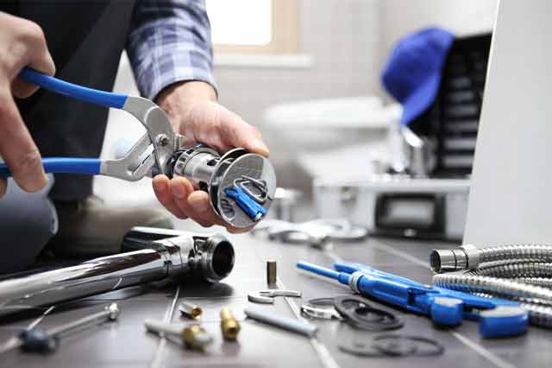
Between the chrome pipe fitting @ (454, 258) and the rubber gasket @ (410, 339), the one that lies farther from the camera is the chrome pipe fitting.
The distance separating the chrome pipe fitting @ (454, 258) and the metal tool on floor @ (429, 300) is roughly 10.5 cm.
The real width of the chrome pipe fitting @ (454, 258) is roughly 2.1 cm.
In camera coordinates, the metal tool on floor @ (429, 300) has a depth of 73.6 cm.
